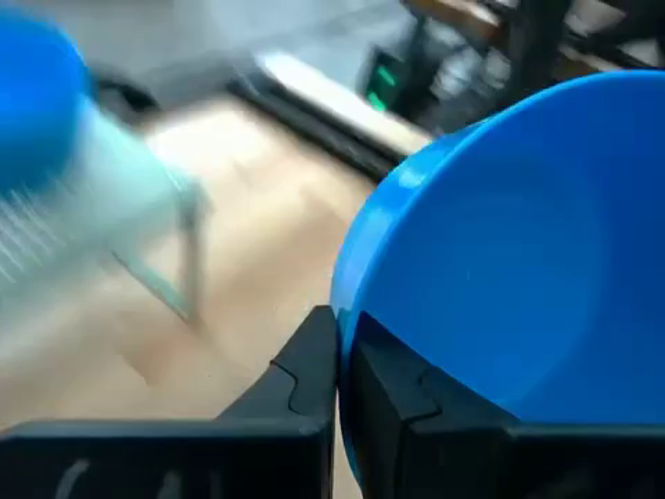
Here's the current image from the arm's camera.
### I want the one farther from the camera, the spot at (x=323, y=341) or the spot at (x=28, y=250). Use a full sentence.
Of the spot at (x=323, y=341) and the spot at (x=28, y=250), the camera is farther from the spot at (x=28, y=250).

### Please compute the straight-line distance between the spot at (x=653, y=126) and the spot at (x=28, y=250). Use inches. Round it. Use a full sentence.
The spot at (x=653, y=126) and the spot at (x=28, y=250) are 11 inches apart.

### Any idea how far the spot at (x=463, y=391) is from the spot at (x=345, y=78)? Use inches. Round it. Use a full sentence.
The 3D distance between the spot at (x=463, y=391) and the spot at (x=345, y=78) comes to 115 inches.

